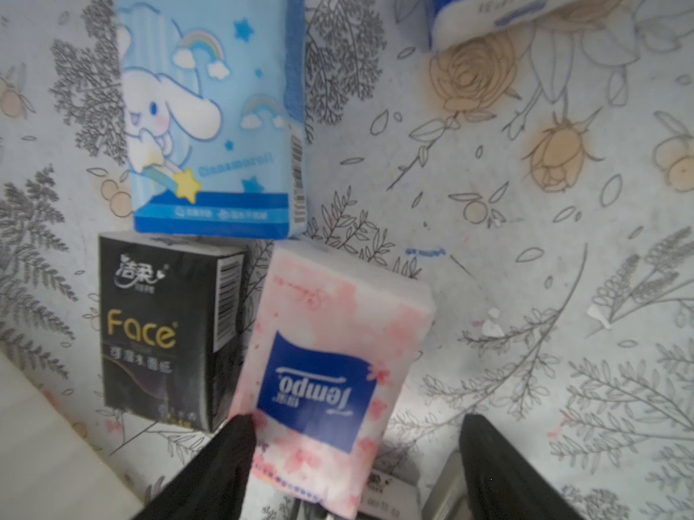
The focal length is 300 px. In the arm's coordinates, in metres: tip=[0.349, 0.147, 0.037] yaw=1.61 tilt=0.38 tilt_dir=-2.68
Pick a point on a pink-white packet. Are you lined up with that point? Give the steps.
Pink-white packet: pixel (345, 316)
Where the gripper would land: (359, 431)
Gap right in the picture: about -0.004 m
Gap up in the picture: about 0.036 m
Picture right, in the arm's axes = (cos(yaw), sin(yaw)) = (cos(1.61), sin(1.61)) = (-0.039, 0.999)
Picture up, in the arm's axes = (-sin(yaw), cos(yaw)) = (-0.999, -0.039)
Move = gap right * picture right + gap up * picture up = -0.004 * (-0.039, 0.999) + 0.036 * (-0.999, -0.039) = (-0.036, -0.005) m
Goal = tip + move = (0.349, 0.147) + (-0.036, -0.005) = (0.313, 0.142) m
Distance to move = sqrt((-0.036)^2 + (-0.005)^2) = 0.036 m
Lined up (within 0.02 m)? 0.036 >= 0.02, so no
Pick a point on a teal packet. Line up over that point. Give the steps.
Teal packet: pixel (210, 59)
Where the gripper would land: (359, 431)
Gap right in the picture: about -0.040 m
Gap up in the picture: about 0.103 m
Picture right, in the arm's axes = (cos(yaw), sin(yaw)) = (cos(1.61), sin(1.61)) = (-0.039, 0.999)
Picture up, in the arm's axes = (-sin(yaw), cos(yaw)) = (-0.999, -0.039)
Move = gap right * picture right + gap up * picture up = -0.040 * (-0.039, 0.999) + 0.103 * (-0.999, -0.039) = (-0.101, -0.044) m
Goal = tip + move = (0.349, 0.147) + (-0.101, -0.044) = (0.248, 0.103) m
Distance to move = sqrt((-0.101)^2 + (-0.044)^2) = 0.110 m
Lined up to begin with (within 0.02 m)? 0.110 >= 0.02, so no
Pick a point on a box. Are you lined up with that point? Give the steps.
Box: pixel (169, 280)
Where the gripper would land: (359, 431)
Gap right in the picture: about -0.063 m
Gap up in the picture: about 0.044 m
Picture right, in the arm's axes = (cos(yaw), sin(yaw)) = (cos(1.61), sin(1.61)) = (-0.039, 0.999)
Picture up, in the arm's axes = (-sin(yaw), cos(yaw)) = (-0.999, -0.039)
Move = gap right * picture right + gap up * picture up = -0.063 * (-0.039, 0.999) + 0.044 * (-0.999, -0.039) = (-0.041, -0.065) m
Goal = tip + move = (0.349, 0.147) + (-0.041, -0.065) = (0.308, 0.082) m
Distance to move = sqrt((-0.041)^2 + (-0.065)^2) = 0.077 m
Lined up (within 0.02 m)? 0.077 >= 0.02, so no
